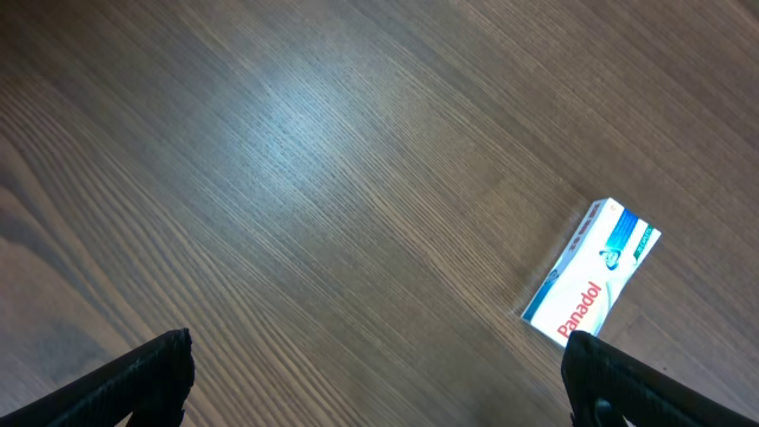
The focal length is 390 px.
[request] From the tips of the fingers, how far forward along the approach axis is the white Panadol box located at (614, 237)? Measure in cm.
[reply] about 19.1 cm
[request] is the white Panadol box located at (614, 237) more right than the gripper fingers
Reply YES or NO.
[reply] YES
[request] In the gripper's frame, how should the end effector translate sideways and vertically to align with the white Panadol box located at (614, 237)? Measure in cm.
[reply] right 18.5 cm, then down 7.7 cm
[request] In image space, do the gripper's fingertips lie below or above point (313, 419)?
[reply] above
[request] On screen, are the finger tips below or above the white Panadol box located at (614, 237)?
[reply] below
